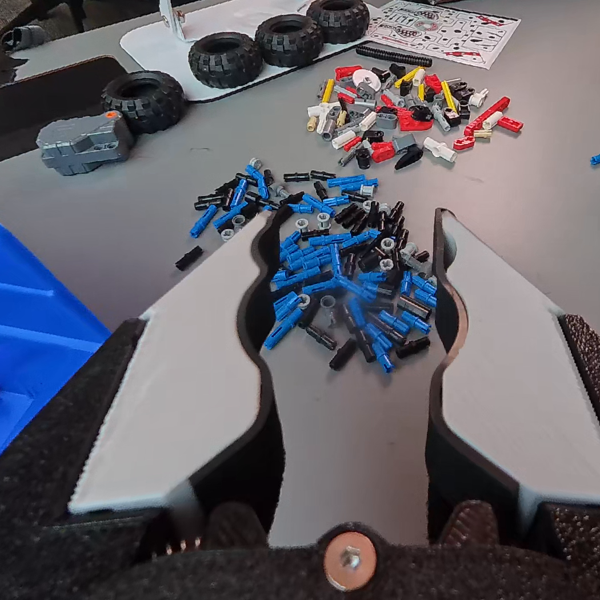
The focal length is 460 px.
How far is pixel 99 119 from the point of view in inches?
12.54

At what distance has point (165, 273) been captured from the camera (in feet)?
0.857

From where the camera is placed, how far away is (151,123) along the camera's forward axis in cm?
33.3

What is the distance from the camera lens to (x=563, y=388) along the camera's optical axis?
0.074m

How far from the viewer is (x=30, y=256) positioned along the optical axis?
14.7 cm

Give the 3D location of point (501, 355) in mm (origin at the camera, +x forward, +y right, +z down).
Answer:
(81, 38, 10)

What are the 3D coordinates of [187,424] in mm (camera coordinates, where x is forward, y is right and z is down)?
(76, -16, 19)

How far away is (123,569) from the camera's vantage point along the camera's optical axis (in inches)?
2.38

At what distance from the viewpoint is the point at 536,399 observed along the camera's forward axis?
0.072 m

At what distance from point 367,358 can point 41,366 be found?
0.421 ft

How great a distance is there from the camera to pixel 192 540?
0.071m

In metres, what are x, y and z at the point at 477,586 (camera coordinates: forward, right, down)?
(0.050, 0.020, 0.031)

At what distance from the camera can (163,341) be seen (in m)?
0.093
